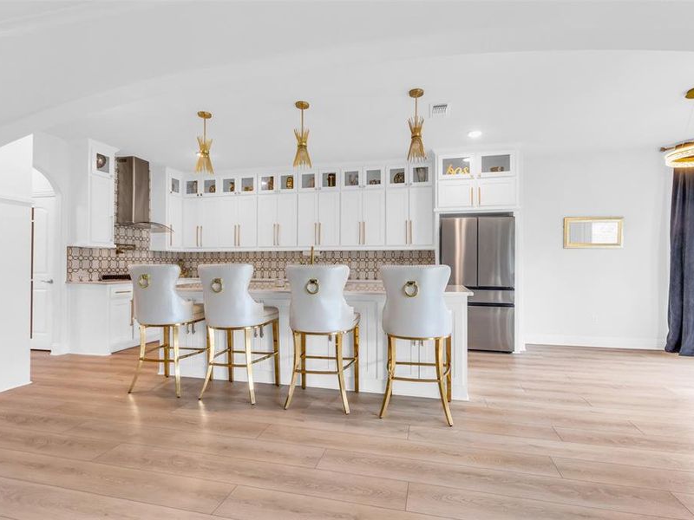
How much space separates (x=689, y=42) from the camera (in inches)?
63.9

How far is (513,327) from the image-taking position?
15.2 feet

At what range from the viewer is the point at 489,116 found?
3738mm

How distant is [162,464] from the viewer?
198 centimetres

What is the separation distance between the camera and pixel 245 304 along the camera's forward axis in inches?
112

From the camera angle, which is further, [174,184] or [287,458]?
[174,184]

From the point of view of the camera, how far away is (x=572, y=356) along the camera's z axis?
4.38 meters

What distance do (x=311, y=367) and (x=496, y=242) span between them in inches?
112

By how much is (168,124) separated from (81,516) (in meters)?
3.50

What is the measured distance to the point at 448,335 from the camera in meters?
2.56

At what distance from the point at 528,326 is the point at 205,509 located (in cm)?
467

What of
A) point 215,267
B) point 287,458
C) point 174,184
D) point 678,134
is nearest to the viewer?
point 287,458

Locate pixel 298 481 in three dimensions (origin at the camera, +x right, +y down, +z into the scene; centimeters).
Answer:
(-24, 109, 184)

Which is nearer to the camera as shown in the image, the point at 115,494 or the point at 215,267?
the point at 115,494

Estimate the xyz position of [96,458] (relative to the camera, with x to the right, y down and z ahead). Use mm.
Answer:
(-1375, 1088, 2048)

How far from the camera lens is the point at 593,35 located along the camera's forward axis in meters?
1.62

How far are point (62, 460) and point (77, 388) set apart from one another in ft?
4.56

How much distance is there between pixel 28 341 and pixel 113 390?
0.91 metres

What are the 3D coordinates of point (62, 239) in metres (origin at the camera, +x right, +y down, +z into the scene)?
(-3.39, -0.24, 4.43)

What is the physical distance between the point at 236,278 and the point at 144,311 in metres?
0.87

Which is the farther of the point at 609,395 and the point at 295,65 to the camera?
the point at 609,395

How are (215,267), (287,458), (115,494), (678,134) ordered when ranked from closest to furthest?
(115,494) → (287,458) → (215,267) → (678,134)

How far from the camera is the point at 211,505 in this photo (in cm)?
165
